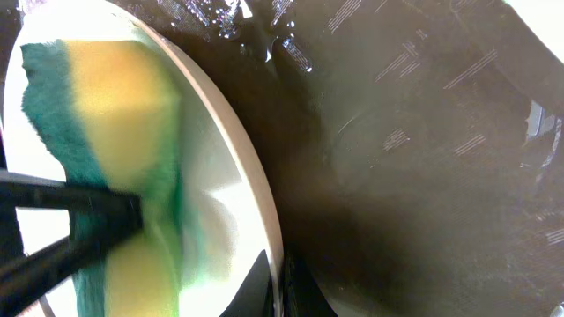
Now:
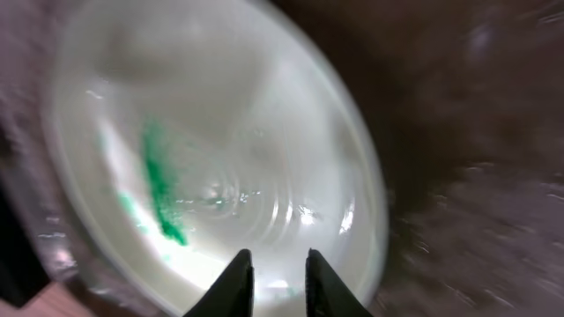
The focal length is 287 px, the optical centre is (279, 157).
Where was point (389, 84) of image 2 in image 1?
moved
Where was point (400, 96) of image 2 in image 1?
moved
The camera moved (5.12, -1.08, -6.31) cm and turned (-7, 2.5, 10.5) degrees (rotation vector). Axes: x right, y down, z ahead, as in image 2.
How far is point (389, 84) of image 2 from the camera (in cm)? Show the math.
Match in image 1: it moved, so can't triangulate
Depth by eye ~ 9.7 cm
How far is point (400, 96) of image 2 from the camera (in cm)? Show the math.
Match in image 1: it moved, so can't triangulate
Depth by eye ~ 9.6 cm
